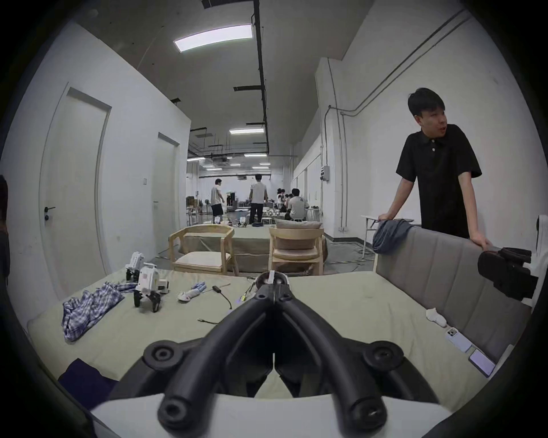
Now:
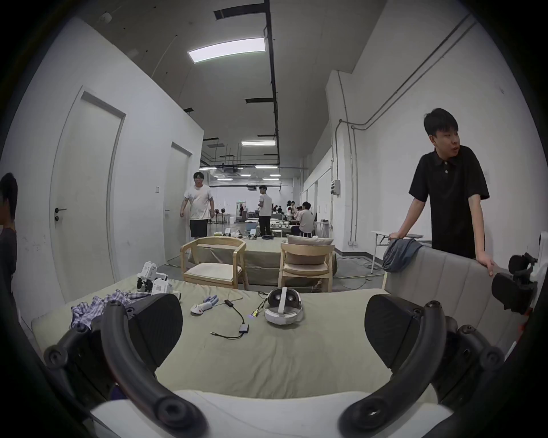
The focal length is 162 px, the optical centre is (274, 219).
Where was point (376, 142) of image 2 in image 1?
[366, 128]
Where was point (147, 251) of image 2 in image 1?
[138, 245]
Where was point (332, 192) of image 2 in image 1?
[322, 179]
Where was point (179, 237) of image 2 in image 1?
[169, 229]
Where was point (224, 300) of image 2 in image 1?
[212, 286]
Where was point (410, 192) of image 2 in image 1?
[397, 171]
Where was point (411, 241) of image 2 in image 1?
[401, 221]
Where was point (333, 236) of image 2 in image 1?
[324, 222]
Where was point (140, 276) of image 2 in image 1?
[129, 267]
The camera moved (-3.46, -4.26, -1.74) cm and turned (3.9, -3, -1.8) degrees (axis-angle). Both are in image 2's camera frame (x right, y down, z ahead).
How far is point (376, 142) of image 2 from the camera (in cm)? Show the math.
Match in image 1: (366, 128)
Lens distortion: too large to triangulate
Depth by eye: about 294.3 cm
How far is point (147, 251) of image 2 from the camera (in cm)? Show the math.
Match in image 1: (138, 245)
Lens distortion: too large to triangulate
Depth by eye: about 204.8 cm
